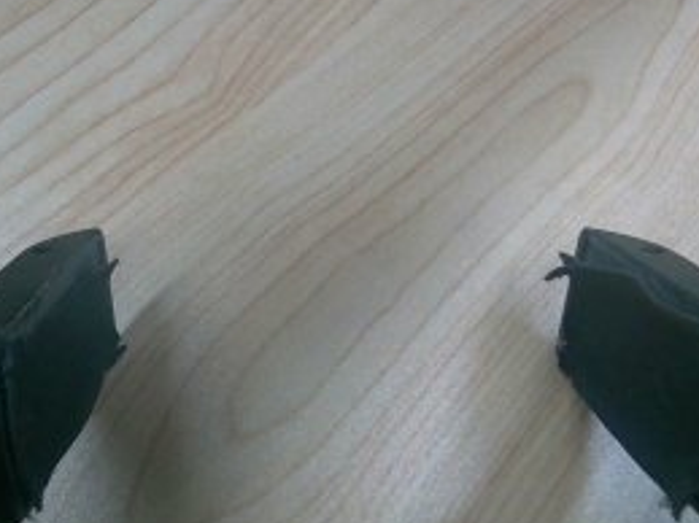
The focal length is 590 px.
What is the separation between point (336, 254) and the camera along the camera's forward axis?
11.5 cm

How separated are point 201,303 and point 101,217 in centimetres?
2.8

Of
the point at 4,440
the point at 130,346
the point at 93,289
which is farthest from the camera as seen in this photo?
the point at 130,346

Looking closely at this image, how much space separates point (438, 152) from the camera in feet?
0.416

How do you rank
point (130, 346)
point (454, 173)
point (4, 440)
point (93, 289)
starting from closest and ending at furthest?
point (4, 440) → point (93, 289) → point (130, 346) → point (454, 173)

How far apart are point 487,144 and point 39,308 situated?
95mm

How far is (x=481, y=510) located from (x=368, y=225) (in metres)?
0.056

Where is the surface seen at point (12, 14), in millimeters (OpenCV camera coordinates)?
(-79, -58, 132)

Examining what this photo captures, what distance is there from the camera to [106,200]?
0.115 meters

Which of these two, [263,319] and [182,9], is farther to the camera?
[182,9]

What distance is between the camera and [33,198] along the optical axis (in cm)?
11.3

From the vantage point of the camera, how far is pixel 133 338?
104mm

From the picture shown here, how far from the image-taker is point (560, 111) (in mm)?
134

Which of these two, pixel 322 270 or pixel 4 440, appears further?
pixel 322 270

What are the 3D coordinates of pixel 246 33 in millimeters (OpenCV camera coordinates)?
(-24, -53, 136)

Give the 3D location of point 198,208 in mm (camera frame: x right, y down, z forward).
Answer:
(-31, -11, 116)

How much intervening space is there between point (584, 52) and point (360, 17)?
0.053 meters

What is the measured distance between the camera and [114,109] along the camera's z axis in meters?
0.124

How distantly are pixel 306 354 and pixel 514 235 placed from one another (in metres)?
0.048

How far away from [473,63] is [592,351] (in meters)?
0.077

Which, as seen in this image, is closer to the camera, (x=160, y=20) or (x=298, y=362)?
(x=298, y=362)

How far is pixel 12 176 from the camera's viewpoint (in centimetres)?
11.5

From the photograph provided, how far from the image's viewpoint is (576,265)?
9.0 cm
